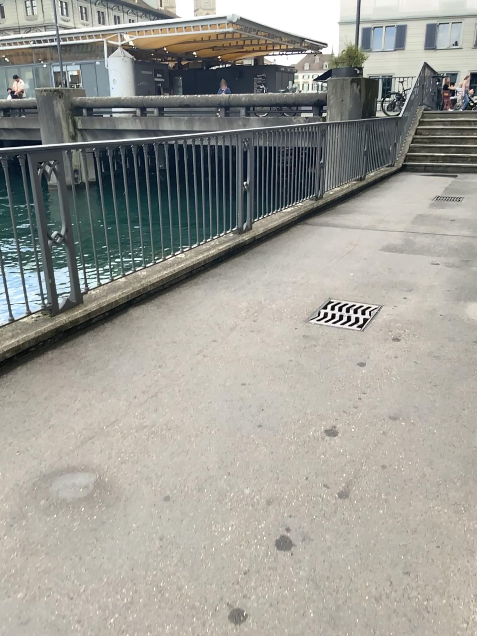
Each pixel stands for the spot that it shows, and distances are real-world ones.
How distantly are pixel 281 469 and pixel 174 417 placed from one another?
0.61 meters

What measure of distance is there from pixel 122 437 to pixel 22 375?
90 cm

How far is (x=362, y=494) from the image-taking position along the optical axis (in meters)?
1.94

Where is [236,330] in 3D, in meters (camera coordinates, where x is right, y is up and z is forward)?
(-0.01, -0.13, 3.44)

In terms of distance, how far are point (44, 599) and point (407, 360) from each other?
2183mm

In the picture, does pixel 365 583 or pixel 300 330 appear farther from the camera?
pixel 300 330

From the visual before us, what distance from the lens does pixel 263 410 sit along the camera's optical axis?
2510mm

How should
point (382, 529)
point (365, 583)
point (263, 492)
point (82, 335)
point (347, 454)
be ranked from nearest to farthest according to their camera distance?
point (365, 583), point (382, 529), point (263, 492), point (347, 454), point (82, 335)

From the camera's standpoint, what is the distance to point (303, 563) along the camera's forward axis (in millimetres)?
1645

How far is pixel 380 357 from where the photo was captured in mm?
3045

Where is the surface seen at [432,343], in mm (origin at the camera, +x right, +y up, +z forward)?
(1182, -193, 3215)

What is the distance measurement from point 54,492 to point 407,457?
1380mm

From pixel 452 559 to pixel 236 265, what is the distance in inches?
138

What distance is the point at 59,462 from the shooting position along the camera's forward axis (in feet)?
7.01

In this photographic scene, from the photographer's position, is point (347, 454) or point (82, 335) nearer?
point (347, 454)

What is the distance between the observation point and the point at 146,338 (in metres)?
3.34

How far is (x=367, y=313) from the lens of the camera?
12.2 ft

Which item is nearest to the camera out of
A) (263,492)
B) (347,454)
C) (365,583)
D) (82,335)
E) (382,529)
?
(365,583)

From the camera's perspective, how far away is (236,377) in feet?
9.27

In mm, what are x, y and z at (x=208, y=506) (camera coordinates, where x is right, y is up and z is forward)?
(-103, -699, 1891)

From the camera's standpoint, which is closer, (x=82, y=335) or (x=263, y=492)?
(x=263, y=492)

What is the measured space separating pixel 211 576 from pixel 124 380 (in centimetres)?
138

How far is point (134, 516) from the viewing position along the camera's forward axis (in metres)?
1.84
